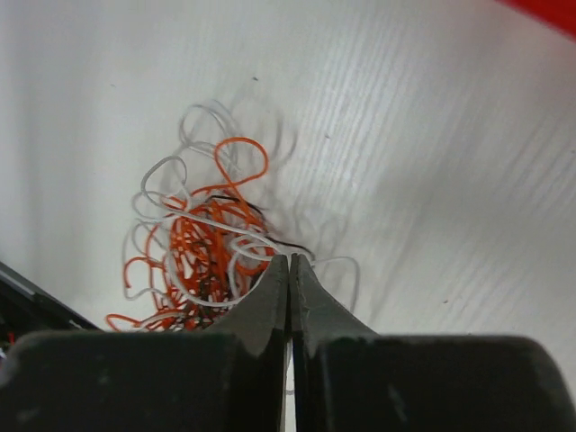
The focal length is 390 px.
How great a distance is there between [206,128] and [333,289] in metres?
0.114

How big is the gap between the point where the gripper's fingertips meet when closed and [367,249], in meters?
0.065

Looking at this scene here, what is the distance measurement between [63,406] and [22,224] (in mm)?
364

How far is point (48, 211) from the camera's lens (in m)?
0.307

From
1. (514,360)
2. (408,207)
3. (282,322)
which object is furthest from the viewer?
(408,207)

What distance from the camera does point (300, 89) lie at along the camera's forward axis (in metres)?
0.187

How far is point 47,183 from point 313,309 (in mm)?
282

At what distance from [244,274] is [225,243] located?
0.021 metres

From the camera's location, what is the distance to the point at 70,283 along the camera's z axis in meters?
0.327

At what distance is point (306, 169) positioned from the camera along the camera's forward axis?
0.200 meters

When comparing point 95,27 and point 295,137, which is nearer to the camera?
point 295,137

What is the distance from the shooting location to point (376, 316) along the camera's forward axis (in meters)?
0.210

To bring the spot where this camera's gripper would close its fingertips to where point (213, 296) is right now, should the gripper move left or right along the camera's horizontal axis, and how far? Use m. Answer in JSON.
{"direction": "left", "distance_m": 0.043}

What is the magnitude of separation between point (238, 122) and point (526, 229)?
146 mm

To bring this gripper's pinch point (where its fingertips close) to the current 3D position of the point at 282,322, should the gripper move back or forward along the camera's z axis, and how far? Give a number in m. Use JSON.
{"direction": "back", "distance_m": 0.066}

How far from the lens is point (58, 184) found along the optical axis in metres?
0.291

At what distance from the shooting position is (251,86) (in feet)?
0.649

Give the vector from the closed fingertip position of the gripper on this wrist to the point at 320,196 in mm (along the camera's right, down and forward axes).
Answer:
(17, -27, 51)

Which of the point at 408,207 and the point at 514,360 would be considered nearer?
the point at 514,360

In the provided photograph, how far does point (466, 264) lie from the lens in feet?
0.591

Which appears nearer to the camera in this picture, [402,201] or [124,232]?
[402,201]

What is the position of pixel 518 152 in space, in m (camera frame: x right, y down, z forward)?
(0.094, -0.026, 0.157)

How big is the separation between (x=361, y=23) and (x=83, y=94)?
183 mm

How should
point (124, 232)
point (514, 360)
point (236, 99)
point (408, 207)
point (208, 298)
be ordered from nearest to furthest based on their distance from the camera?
point (514, 360), point (408, 207), point (236, 99), point (208, 298), point (124, 232)

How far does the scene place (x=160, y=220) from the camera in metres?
0.251

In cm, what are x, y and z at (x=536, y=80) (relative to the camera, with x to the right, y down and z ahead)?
(9.5, -5.2, 14.6)

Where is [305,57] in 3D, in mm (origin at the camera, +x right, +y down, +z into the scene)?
(8, -74, 181)
